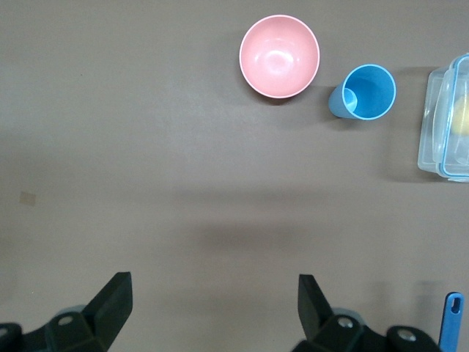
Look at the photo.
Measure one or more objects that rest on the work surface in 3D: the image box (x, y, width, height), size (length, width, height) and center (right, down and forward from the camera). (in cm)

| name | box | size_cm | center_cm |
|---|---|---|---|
| blue cup | [328, 64, 68, 56] | [8.5, 8.1, 10.2] | [20.6, -13.5, 48.2] |
| pink bowl | [240, 15, 80, 83] | [13.4, 12.8, 4.7] | [7.7, -20.6, 50.2] |

